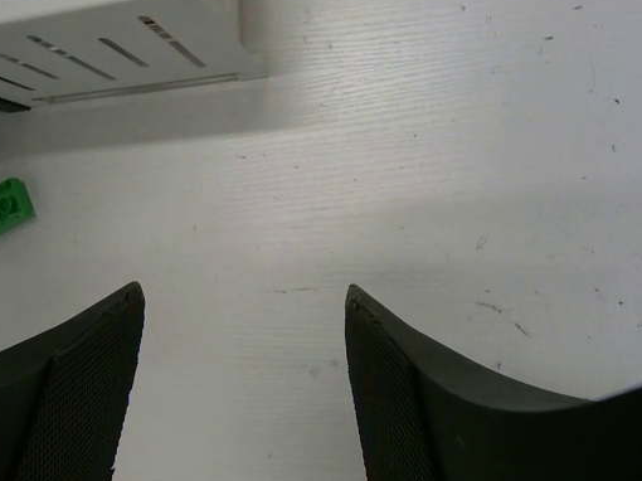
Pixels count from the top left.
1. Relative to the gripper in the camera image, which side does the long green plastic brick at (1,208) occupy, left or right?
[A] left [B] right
A
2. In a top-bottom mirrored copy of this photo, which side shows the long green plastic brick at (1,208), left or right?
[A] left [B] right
A
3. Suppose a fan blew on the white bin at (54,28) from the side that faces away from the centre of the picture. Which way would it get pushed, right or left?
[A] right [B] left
A
